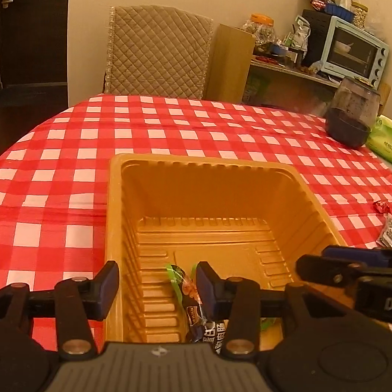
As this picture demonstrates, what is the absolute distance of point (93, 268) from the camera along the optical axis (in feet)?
0.787

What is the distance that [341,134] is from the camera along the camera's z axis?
0.615 metres

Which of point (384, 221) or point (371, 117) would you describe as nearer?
point (384, 221)

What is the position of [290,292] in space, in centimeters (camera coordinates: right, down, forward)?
(3.5, 3.4, 9.3)

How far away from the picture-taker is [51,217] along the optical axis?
0.269 meters

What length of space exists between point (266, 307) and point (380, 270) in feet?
0.309

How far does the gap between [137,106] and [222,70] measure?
0.824m

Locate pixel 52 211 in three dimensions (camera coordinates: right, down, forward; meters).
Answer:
(-0.158, 0.016, 0.278)

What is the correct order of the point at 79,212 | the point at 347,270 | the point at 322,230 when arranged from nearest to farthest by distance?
the point at 347,270
the point at 322,230
the point at 79,212

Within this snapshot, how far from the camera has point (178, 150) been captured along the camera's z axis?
433mm

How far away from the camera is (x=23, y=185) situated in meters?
0.299

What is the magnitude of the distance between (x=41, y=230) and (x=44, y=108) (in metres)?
2.348

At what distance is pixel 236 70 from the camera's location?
3.591ft

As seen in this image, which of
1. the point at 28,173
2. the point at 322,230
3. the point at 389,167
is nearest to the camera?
the point at 322,230

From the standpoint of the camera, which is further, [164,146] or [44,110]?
[44,110]

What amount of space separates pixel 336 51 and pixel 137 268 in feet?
4.596

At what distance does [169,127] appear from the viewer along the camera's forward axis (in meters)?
0.482

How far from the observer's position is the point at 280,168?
0.320m

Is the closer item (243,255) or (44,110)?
(243,255)

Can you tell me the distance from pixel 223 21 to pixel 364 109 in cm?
95.2

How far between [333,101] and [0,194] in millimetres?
718

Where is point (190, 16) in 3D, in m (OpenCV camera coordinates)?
(0.004, -0.752, 0.996)

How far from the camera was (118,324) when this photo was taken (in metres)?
0.145
